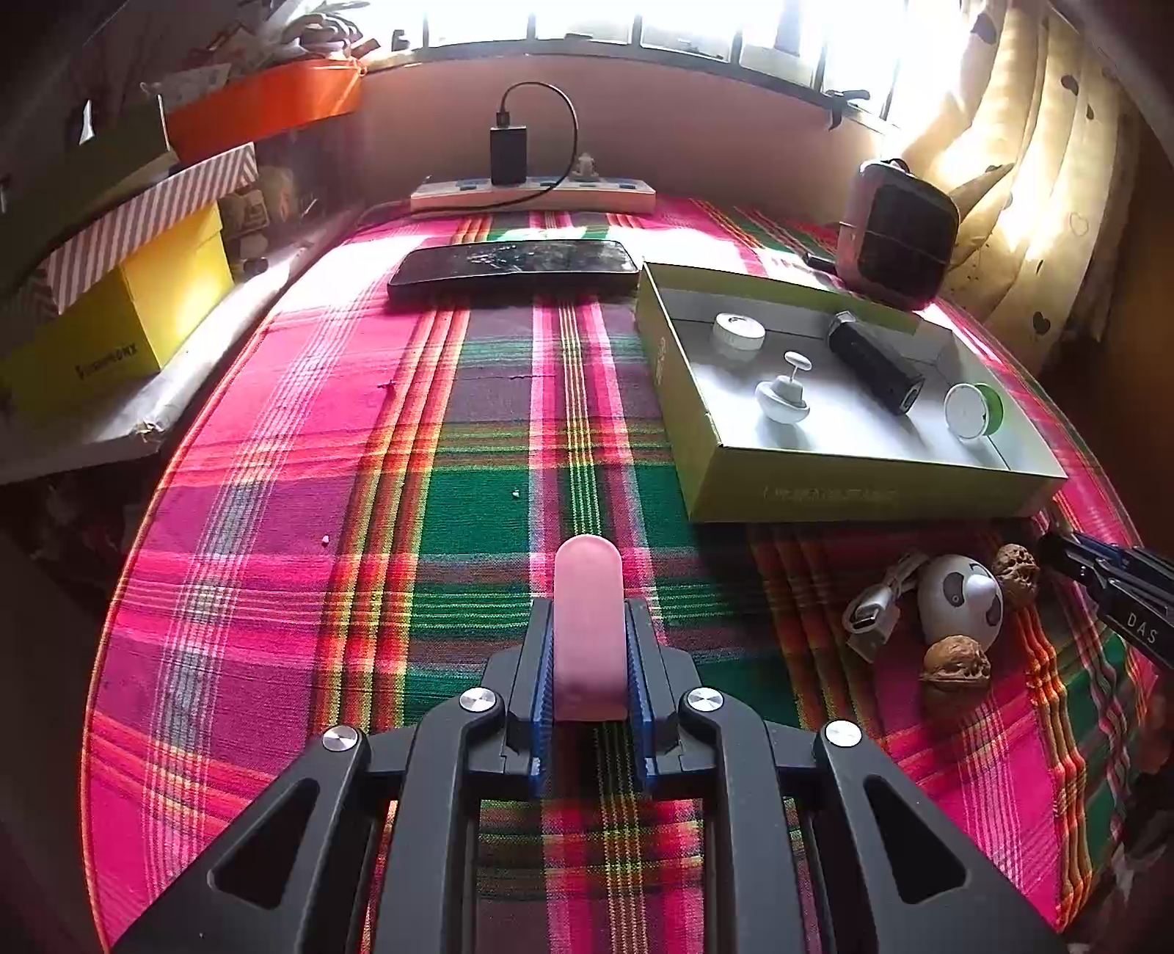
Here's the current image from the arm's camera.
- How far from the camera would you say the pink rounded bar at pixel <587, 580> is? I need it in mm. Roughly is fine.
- 108 mm
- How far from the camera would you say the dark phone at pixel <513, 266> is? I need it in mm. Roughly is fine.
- 258 mm
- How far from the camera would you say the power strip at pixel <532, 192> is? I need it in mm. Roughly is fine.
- 381 mm
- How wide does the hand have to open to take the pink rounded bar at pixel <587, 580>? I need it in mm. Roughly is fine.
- 17 mm
